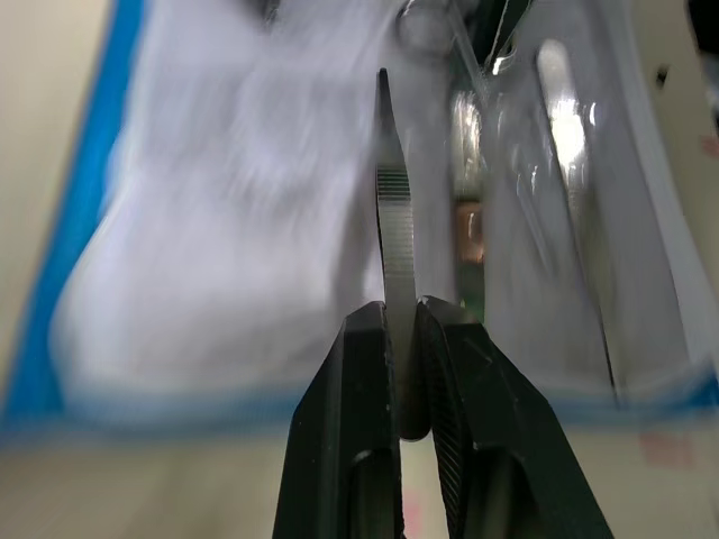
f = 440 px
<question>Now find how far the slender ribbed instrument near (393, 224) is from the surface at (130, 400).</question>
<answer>0.08 meters.</answer>
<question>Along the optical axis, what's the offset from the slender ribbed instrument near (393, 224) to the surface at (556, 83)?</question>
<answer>0.05 meters.</answer>
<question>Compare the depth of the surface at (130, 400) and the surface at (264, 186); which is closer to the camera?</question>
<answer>The surface at (130, 400).</answer>
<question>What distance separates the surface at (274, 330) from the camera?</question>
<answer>0.12 meters.</answer>
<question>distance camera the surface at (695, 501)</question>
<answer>0.13 meters.</answer>
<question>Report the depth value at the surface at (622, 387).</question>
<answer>0.13 meters.</answer>
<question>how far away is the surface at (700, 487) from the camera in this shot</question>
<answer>0.13 meters.</answer>
